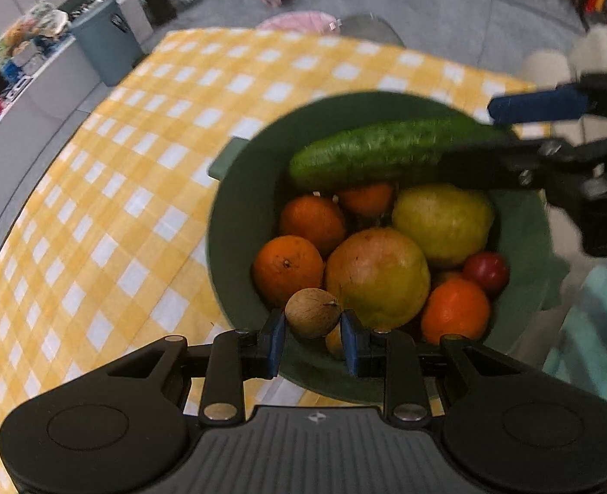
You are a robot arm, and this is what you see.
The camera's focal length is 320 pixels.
Measured from the camera, the surface at (396, 130) is 17.4 centimeters away.
Comparing how far the surface at (44, 263) and the surface at (530, 301) are from the camera, the farther is the surface at (44, 263).
The surface at (416, 411) sits 5.9 centimeters from the camera.
The camera's distance to the surface at (320, 162) comes out to 19.7 centimeters.
The surface at (492, 273) is at a depth of 16.7 centimeters.
The surface at (475, 85) sits 29.8 centimeters from the camera.
